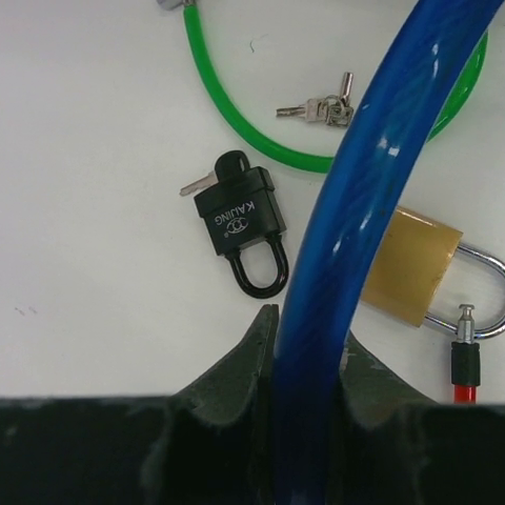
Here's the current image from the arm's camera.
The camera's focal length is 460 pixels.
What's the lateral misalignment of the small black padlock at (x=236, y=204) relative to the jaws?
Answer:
It comes to 1.8 in to the left.
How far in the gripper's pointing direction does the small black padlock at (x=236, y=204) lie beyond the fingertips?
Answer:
Around 5.9 in forward.
